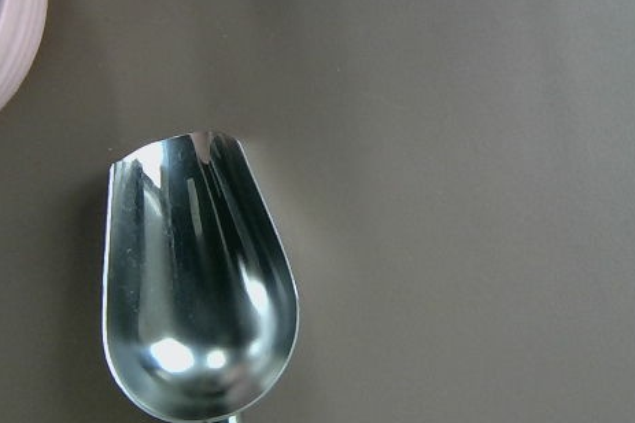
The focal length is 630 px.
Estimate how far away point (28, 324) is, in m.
0.350
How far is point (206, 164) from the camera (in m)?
0.344
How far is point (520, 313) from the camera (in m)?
0.350
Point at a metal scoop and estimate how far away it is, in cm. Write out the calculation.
Pixel: (200, 293)
Opposite edges: (103, 315), (296, 315)
Size in the image = 296 − 103 = 193 px
Real size ≈ 9.7 cm
Depth = focal length × real size / size in the image = 630 × 9.7 / 193 = 31.7 cm
